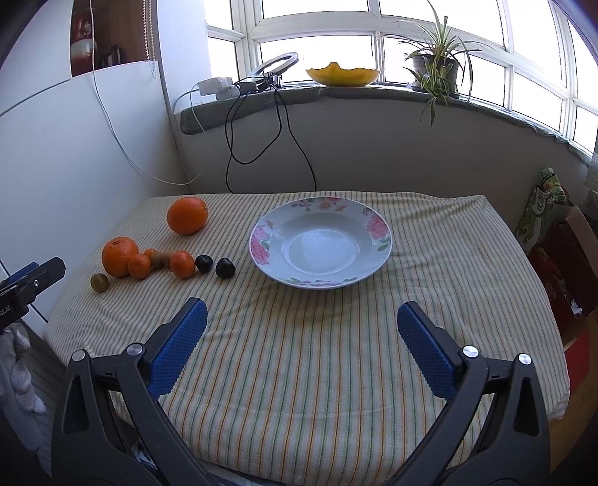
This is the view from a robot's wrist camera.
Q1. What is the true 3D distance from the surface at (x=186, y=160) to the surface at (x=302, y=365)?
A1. 67.8 cm.

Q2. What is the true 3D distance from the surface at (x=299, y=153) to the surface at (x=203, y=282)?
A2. 42.5 cm.

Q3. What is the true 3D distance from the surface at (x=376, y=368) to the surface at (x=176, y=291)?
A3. 25.0 cm.

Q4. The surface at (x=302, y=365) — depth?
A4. 18.3 cm.

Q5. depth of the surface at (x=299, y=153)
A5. 57.4 cm.

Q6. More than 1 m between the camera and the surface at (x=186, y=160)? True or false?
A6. False.

